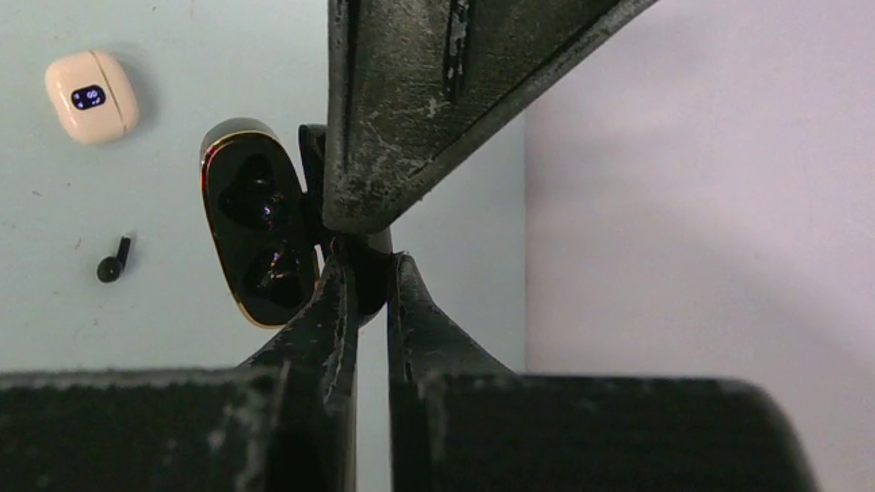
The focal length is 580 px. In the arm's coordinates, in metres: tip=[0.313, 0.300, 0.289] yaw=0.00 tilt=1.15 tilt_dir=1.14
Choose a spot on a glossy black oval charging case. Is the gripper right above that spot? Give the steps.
Glossy black oval charging case: pixel (251, 183)
Going straight down, the gripper lands at: (69, 258)
Offset right in the image ≈ -0.031 m (measured in the arm's xy plane; from this camera angle, the point appears right of the landing spot)
Offset up in the image ≈ 0.020 m
Image right, in the arm's axes = (cos(yaw), sin(yaw)) = (cos(0.00), sin(0.00)) = (1.000, 0.000)
Image up, in the arm's axes = (-sin(yaw), cos(yaw)) = (0.000, 1.000)
Move = offset right · image right + offset up · image up = -0.031 · (1.000, 0.000) + 0.020 · (0.000, 1.000) = (-0.031, 0.020) m
New position = tip + move = (0.313, 0.300) + (-0.031, 0.020) = (0.282, 0.320) m
Length of the move = √((-0.031)² + 0.020²) = 0.037 m
Lined up (within 0.02 m)? 0.037 ≥ 0.02, so no
